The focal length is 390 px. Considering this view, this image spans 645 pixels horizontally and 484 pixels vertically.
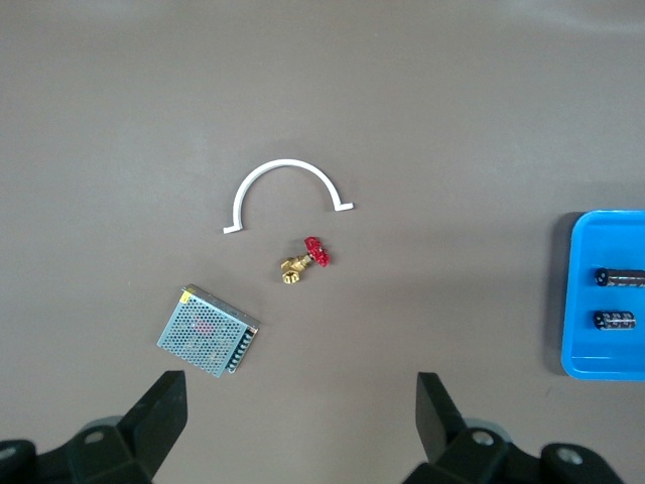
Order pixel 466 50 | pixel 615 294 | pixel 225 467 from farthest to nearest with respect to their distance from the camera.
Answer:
pixel 225 467 → pixel 615 294 → pixel 466 50

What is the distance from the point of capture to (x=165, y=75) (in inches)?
23.14

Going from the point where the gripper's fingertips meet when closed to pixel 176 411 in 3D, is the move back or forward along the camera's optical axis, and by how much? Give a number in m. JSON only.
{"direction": "back", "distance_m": 0.021}

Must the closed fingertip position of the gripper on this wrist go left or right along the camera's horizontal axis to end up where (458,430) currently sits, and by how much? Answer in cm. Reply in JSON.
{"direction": "right", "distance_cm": 4.9}

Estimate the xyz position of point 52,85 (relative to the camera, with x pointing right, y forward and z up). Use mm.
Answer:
(-416, 591, 246)

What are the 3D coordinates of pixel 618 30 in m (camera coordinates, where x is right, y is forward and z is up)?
(0.433, 0.575, 0.319)

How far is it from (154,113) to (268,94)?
17.7cm

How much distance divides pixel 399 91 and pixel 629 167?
374 mm

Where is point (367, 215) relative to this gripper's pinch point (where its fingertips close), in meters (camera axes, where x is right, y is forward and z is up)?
(0.075, 0.444, 0.110)

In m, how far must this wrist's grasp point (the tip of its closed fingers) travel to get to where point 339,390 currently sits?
0.51

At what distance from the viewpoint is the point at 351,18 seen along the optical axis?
1.891 feet

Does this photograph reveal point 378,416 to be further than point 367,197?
Yes

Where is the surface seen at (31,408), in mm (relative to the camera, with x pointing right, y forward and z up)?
(-493, 650, -273)

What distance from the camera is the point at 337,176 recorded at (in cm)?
60.3

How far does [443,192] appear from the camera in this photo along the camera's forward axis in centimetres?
60.3

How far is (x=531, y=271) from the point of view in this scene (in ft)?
2.02

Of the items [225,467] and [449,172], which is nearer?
[449,172]

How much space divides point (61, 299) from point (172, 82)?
391 mm

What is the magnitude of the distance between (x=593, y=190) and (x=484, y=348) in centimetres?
29.9

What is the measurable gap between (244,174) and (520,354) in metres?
0.53

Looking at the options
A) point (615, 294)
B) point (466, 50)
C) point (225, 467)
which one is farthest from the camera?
point (225, 467)

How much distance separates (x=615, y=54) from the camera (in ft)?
1.90

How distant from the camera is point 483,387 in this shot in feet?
2.09

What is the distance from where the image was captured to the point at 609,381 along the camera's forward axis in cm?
63.4

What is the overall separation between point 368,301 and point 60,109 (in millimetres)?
562

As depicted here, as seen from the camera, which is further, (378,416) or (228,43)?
(378,416)

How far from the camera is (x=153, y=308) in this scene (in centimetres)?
62.9
